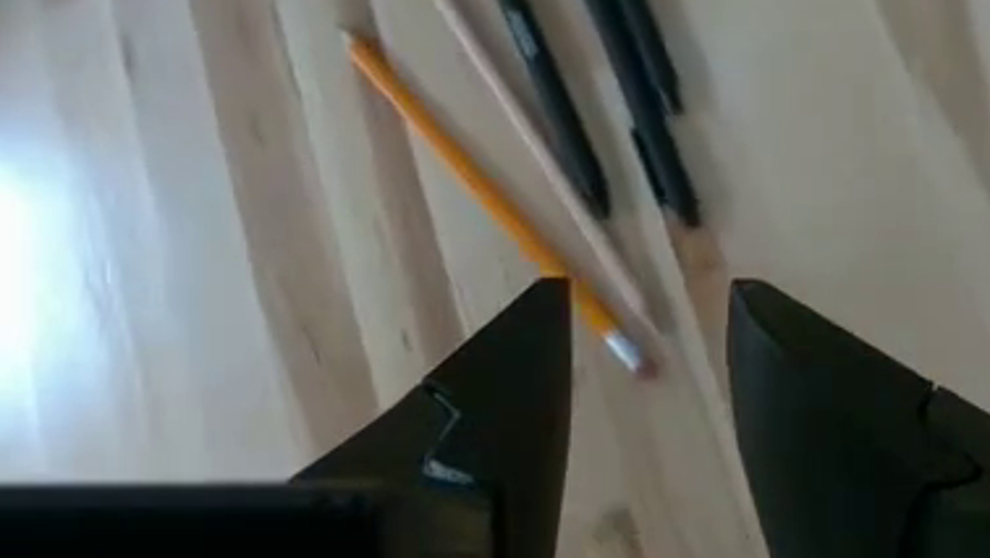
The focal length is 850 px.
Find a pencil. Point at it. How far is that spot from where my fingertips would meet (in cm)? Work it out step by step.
Where the fingertips would meet: at (665, 323), depth ≈ 11.0 cm
Pencil: at (367, 61), depth ≈ 34.7 cm
Forward = object depth - fingertip depth = 34.7 - 11.0 = 23.7 cm
Right of the fingertips ≈ -10.0 cm
Down from the fingertips ≈ -6.5 cm
Total distance = sqrt(forward^2 + right^2 + down^2) = sqrt(23.7^2 + (-10.0)^2 + (-6.5)^2) = 26.5 cm
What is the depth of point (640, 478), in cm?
30.0
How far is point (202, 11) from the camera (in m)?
0.382
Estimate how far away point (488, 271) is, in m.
0.326
